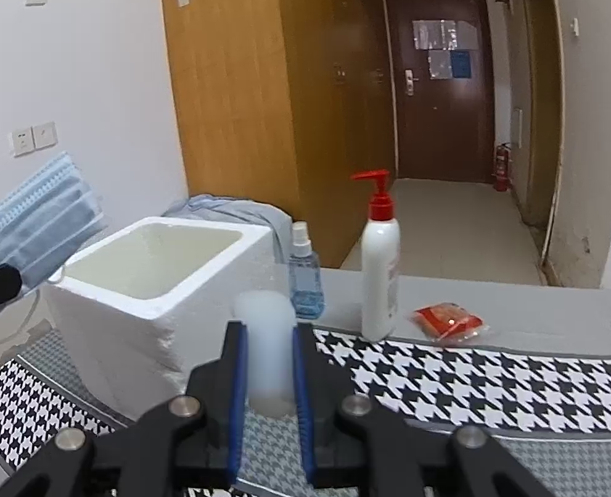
**The small blue spray bottle at (303,279) closer than the white translucent soft cylinder at (264,347)?
A: No
B: Yes**
A

**depth of the red packet at (450,319)
A: 27.8 in
B: 16.9 in
C: 45.9 in
D: 10.2 in**
B

**How far does the camera sit from the pump bottle at (379,273)?
A: 23.8 in
B: 16.1 in
C: 10.9 in
D: 35.1 in**
B

**Does the surface at (498,152) appear deeper in the image than the foam box at (156,304)?
A: Yes
B: No**
A

